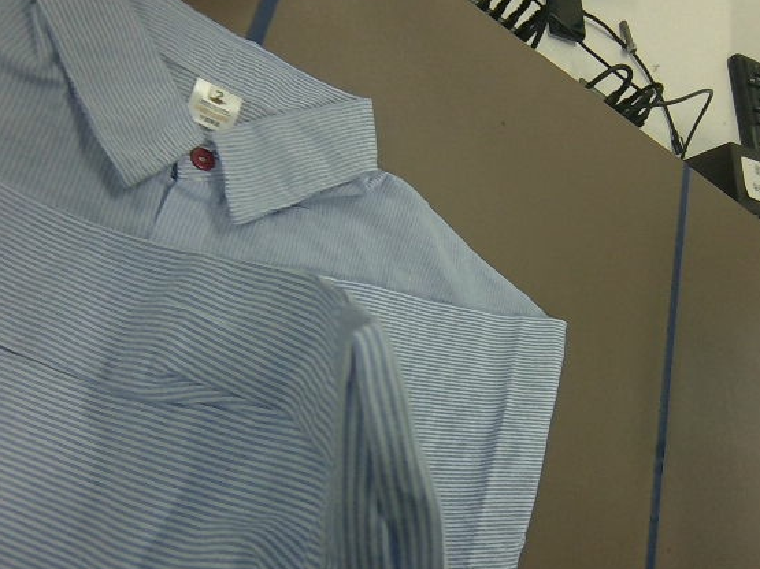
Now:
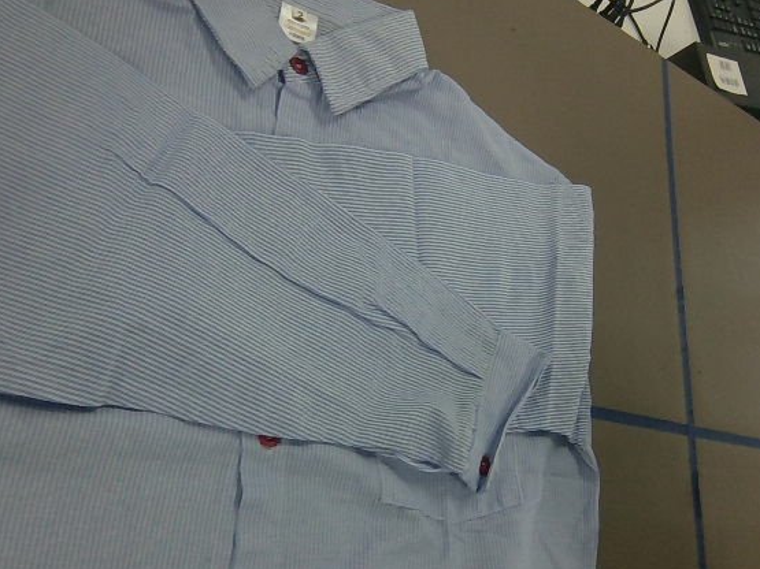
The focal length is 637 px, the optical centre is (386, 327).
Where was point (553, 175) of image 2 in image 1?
[521, 305]
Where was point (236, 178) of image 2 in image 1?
[78, 303]
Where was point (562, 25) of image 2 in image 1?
[564, 122]
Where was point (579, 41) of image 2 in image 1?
[583, 142]
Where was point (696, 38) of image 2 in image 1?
[734, 134]
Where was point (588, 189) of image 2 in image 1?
[562, 324]
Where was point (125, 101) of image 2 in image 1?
out of view
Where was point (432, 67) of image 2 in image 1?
[383, 169]
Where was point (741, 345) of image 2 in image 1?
[725, 514]
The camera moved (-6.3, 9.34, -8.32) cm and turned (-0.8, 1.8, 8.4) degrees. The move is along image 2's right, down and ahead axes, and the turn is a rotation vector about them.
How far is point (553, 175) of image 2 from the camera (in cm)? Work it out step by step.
Match in image 1: (521, 305)
Lens distortion: small
Without the rotation = (521, 305) rotated by (0.8, -1.8, -8.4) degrees = (495, 278)
Shift in y = 278 - 175 = 103 px
Pixels from centre = 278 - 327 = -49 px
Depth = (focal length * move down - pixels from centre * move ahead) / shift = (637 * 9.34 - (-49) * (-8.32)) / 103 = (5949.58 - 407.68) / 103 = 5541.9 / 103 = 53.8 cm
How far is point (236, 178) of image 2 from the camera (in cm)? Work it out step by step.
Match in image 1: (78, 303)
Lens distortion: small
Without the rotation = (78, 303) rotated by (0.8, -1.8, -8.4) degrees = (52, 341)
Shift in x = 52 - 236 = -184 px
Pixels from centre = 52 - 386 = -334 px
Depth = (focal length * move right - pixels from centre * move ahead) / shift = (637 * (-6.3) - (-334) * (-8.32)) / (-184) = (-4013.1 - 2778.88) / (-184) = -6791.98 / (-184) = 36.9 cm
